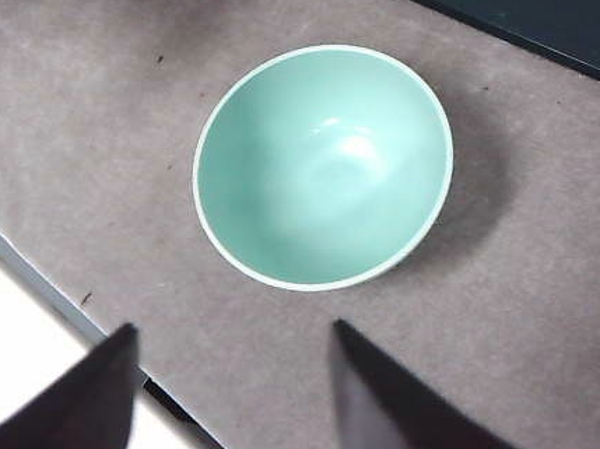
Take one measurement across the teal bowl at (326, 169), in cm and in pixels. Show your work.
Actual size: about 11.8 cm
Edges: (192, 168), (452, 168)
Apparent size = 452 - 192 = 260 px
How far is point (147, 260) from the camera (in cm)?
36.4
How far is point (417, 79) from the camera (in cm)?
27.4
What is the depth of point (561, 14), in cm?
32.1
